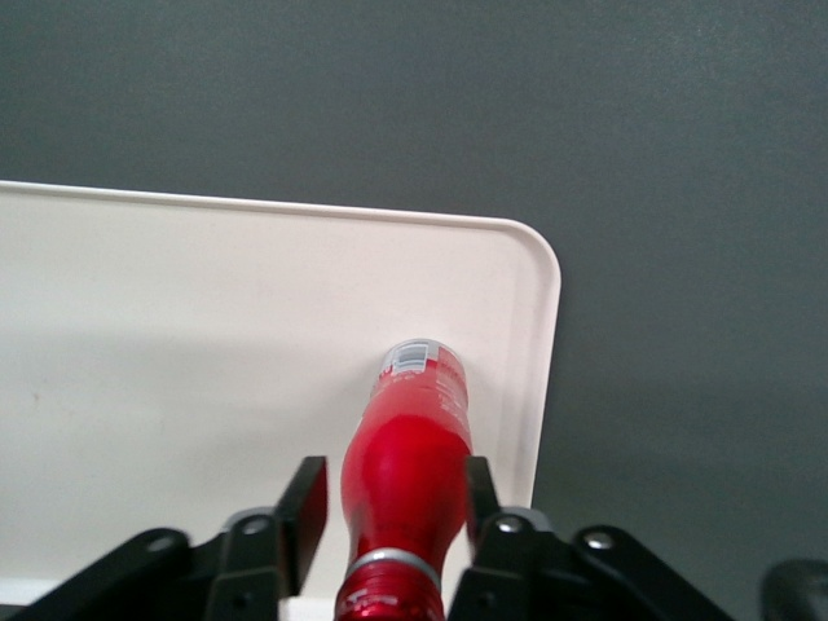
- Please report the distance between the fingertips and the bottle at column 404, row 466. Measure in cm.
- ~1.0 centimetres.
